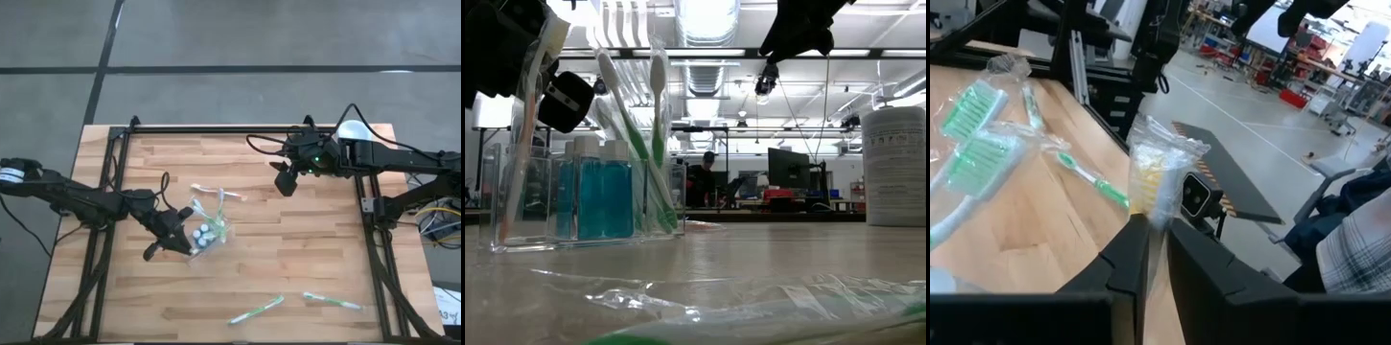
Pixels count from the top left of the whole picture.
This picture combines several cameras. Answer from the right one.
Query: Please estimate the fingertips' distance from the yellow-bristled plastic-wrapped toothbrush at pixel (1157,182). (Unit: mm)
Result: 17
